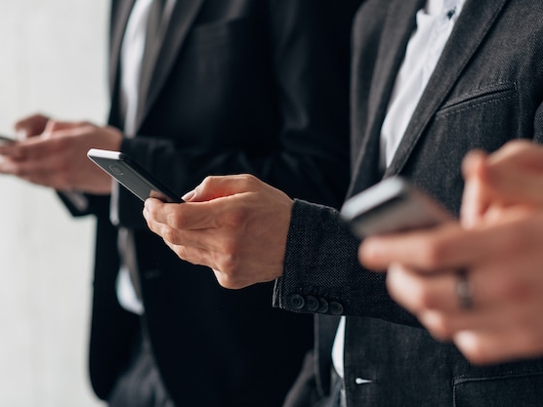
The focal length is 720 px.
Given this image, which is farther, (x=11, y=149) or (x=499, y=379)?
(x=11, y=149)

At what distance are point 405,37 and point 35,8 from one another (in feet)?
4.65

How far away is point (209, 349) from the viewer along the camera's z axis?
4.16 ft

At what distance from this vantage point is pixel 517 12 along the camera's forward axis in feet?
2.64

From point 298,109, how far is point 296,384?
46 centimetres

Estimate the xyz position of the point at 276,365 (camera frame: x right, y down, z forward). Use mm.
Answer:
(10, 288, 1271)

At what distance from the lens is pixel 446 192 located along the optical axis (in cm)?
83

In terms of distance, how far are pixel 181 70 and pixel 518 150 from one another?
89 cm

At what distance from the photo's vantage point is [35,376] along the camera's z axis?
2350 mm

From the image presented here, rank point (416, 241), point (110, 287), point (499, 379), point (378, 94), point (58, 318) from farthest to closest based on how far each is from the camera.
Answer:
point (58, 318) → point (110, 287) → point (378, 94) → point (499, 379) → point (416, 241)

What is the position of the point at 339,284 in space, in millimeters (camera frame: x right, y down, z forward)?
(74, 88, 774)

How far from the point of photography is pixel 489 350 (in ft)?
1.39

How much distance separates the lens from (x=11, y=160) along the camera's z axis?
123cm

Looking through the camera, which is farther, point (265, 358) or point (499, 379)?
point (265, 358)

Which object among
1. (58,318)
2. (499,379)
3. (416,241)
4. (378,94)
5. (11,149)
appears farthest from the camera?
(58,318)

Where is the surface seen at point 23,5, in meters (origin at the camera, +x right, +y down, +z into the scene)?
(-0.72, -0.58, 2.10)

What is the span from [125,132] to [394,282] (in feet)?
3.24

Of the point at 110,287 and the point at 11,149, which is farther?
the point at 110,287

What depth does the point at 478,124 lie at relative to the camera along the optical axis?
797 millimetres

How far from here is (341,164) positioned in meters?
1.23

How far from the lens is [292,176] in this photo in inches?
46.7

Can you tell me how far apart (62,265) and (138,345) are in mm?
846

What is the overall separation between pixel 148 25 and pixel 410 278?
102cm
